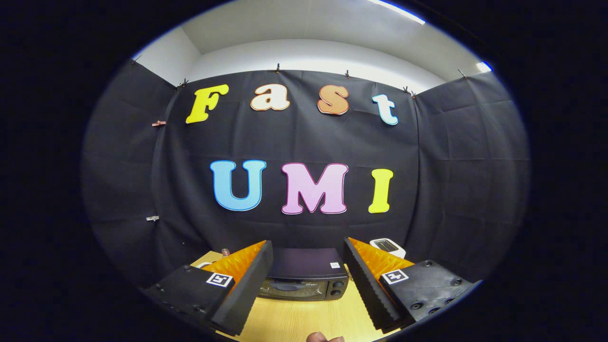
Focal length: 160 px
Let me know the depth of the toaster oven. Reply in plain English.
As far as I can tell, the toaster oven is 37.9 cm from the camera.
